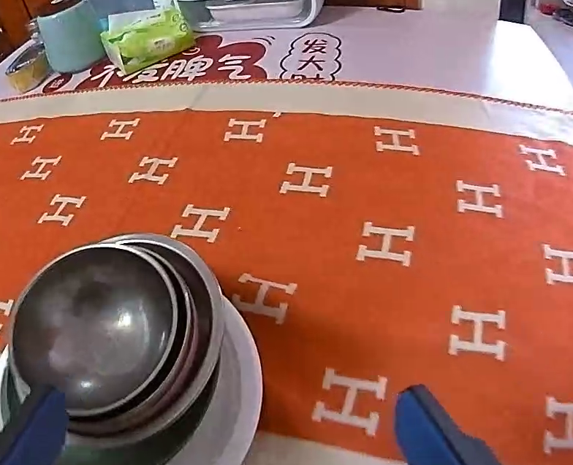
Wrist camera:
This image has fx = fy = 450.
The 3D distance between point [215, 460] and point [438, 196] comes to 31.2 cm.
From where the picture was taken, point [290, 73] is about 60.6 cm away.
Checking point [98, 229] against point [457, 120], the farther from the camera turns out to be point [457, 120].
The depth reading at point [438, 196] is 42.2 cm.
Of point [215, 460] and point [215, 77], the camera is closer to point [215, 460].
